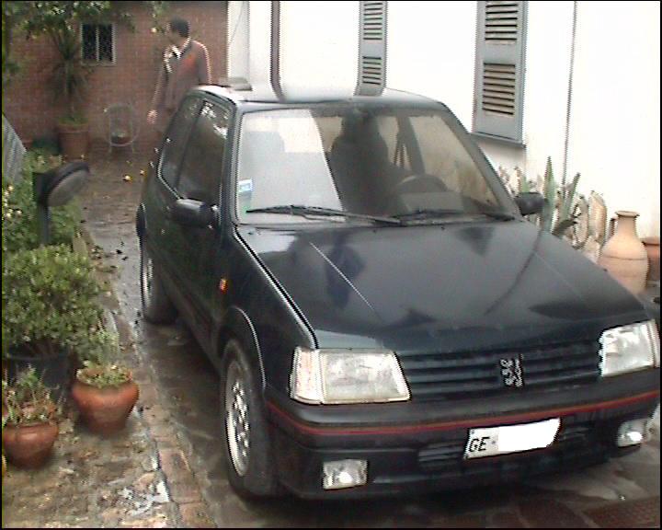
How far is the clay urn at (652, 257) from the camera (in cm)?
685.9
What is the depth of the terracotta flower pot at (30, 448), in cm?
431.2
